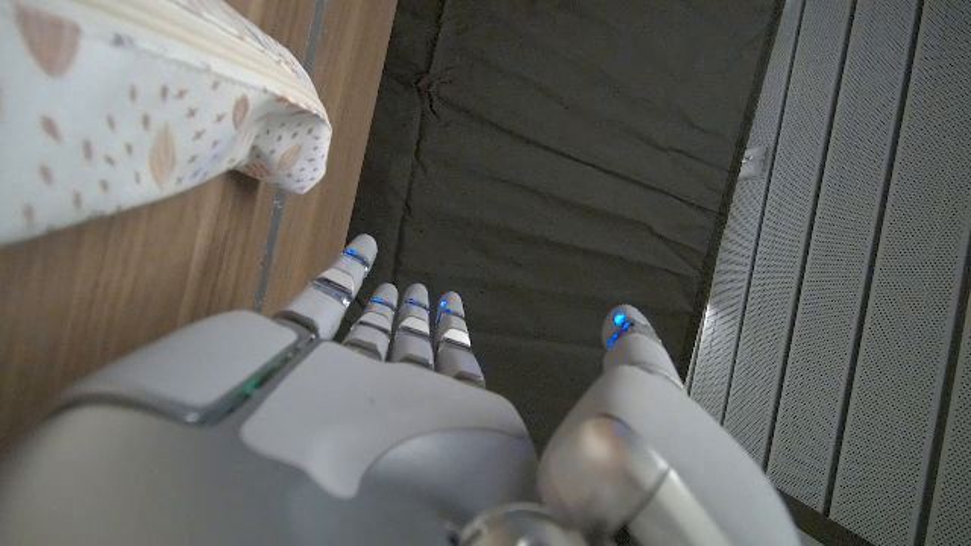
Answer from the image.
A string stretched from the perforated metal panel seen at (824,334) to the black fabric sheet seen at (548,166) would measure 1230mm.
